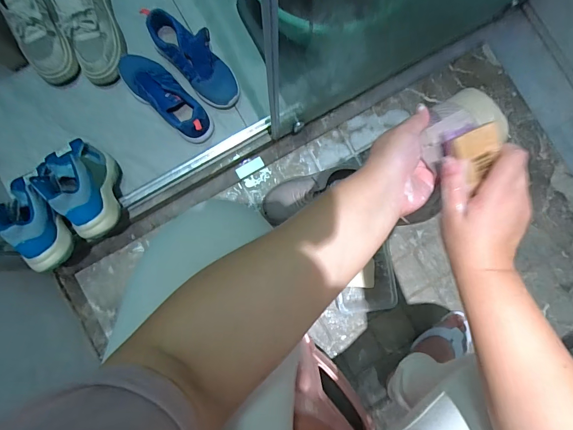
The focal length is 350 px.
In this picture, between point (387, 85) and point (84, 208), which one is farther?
point (387, 85)

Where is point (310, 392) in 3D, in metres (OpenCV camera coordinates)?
(0.040, 0.287, 0.572)

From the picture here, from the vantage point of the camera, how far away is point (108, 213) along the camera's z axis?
714 mm

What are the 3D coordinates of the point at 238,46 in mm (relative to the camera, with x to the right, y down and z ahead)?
(-122, -426, 892)

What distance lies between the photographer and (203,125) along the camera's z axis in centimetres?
80.7

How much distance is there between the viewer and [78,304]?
866 mm

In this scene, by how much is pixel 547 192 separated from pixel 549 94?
0.264 meters

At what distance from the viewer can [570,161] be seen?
0.927m

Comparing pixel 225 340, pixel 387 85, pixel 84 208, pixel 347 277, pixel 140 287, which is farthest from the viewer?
pixel 387 85

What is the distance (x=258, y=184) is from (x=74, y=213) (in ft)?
1.312

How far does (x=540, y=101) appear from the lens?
0.927 meters

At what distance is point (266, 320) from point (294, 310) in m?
0.027

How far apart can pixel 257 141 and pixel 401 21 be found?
491mm

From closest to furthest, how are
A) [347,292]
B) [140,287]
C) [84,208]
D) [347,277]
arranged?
[347,277]
[140,287]
[84,208]
[347,292]

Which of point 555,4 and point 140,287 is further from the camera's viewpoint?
point 555,4

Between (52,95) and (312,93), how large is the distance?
64.5cm

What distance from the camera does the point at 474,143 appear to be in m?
0.342

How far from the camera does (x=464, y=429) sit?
378mm

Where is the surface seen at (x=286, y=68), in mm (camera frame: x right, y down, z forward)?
(1, -364, 876)

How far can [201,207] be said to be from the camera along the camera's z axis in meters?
0.388

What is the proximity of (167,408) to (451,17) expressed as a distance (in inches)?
42.61

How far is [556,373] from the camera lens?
0.297m

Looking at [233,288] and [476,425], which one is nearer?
[233,288]
